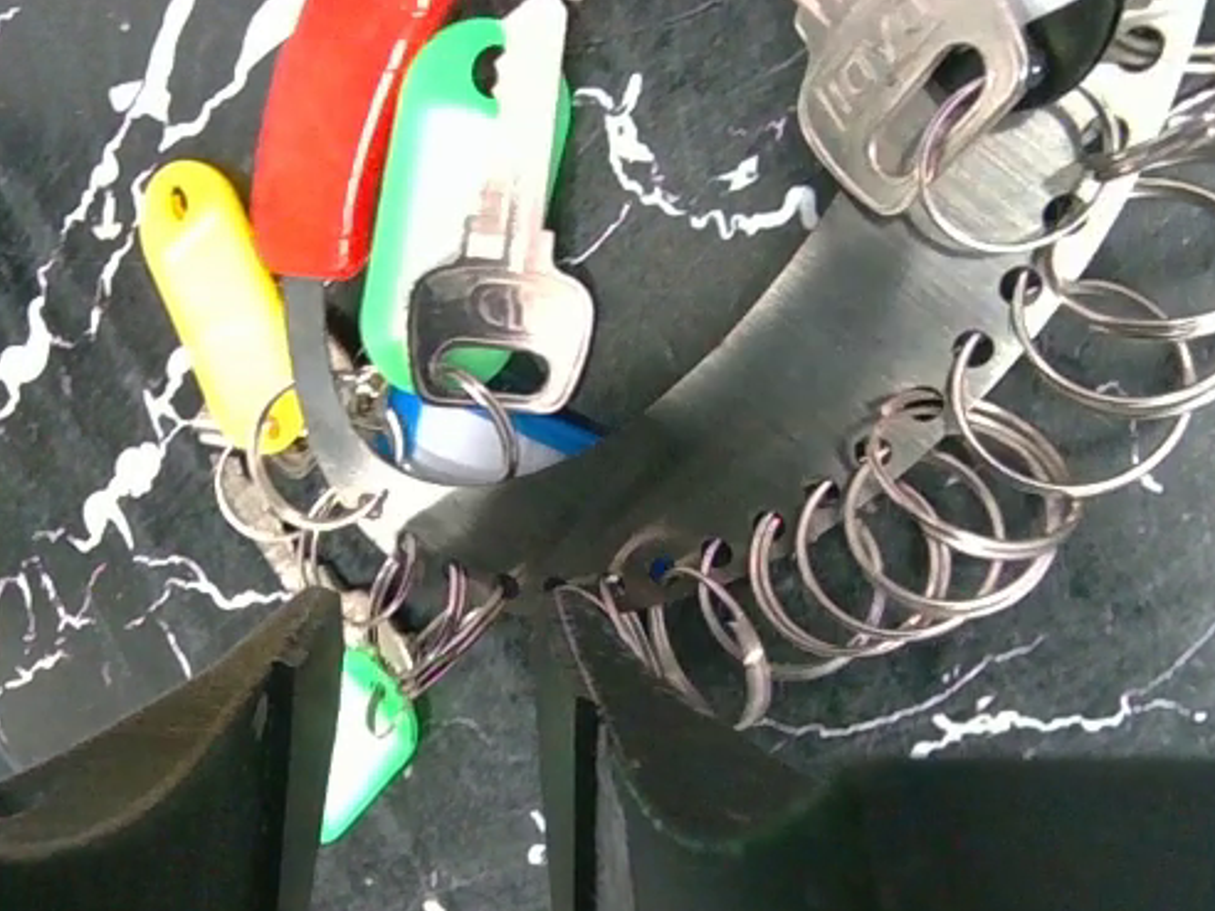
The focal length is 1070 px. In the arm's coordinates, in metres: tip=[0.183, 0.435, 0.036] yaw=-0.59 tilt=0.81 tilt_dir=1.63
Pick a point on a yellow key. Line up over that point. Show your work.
Yellow key: pixel (213, 282)
Going straight down, the gripper lands at: (477, 585)
Offset right in the picture: about -0.047 m
Offset up in the picture: about 0.043 m
Picture right, in the arm's axes = (cos(yaw), sin(yaw)) = (cos(-0.59), sin(-0.59)) = (0.831, -0.556)
Picture up, in the arm's axes = (-sin(yaw), cos(yaw)) = (0.556, 0.831)
Move = offset right * picture right + offset up * picture up = -0.047 * (0.831, -0.556) + 0.043 * (0.556, 0.831) = (-0.015, 0.062) m
New position = tip + move = (0.183, 0.435) + (-0.015, 0.062) = (0.168, 0.497) m
Length of the move = sqrt((-0.015)^2 + 0.062^2) = 0.064 m
Lined up before moving (within 0.02 m)? 0.064 >= 0.02, so no
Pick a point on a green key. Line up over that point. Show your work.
Green key: pixel (445, 117)
Going straight down, the gripper lands at: (477, 585)
Offset right in the picture: about 0.003 m
Offset up in the picture: about 0.066 m
Picture right, in the arm's axes = (cos(yaw), sin(yaw)) = (cos(-0.59), sin(-0.59)) = (0.831, -0.556)
Picture up, in the arm's axes = (-sin(yaw), cos(yaw)) = (0.556, 0.831)
Move = offset right * picture right + offset up * picture up = 0.003 * (0.831, -0.556) + 0.066 * (0.556, 0.831) = (0.039, 0.053) m
New position = tip + move = (0.183, 0.435) + (0.039, 0.053) = (0.222, 0.488) m
Length of the move = sqrt(0.039^2 + 0.053^2) = 0.066 m
Lined up before moving (within 0.02 m)? 0.066 >= 0.02, so no
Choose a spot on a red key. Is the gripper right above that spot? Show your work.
Red key: pixel (329, 55)
Going straight down, the gripper lands at: (477, 585)
Offset right in the picture: about -0.014 m
Offset up in the picture: about 0.073 m
Picture right, in the arm's axes = (cos(yaw), sin(yaw)) = (cos(-0.59), sin(-0.59)) = (0.831, -0.556)
Picture up, in the arm's axes = (-sin(yaw), cos(yaw)) = (0.556, 0.831)
Move = offset right * picture right + offset up * picture up = -0.014 * (0.831, -0.556) + 0.073 * (0.556, 0.831) = (0.029, 0.068) m
New position = tip + move = (0.183, 0.435) + (0.029, 0.068) = (0.212, 0.503) m
Length of the move = sqrt(0.029^2 + 0.068^2) = 0.074 m
Lined up (within 0.02 m)? 0.074 >= 0.02, so no
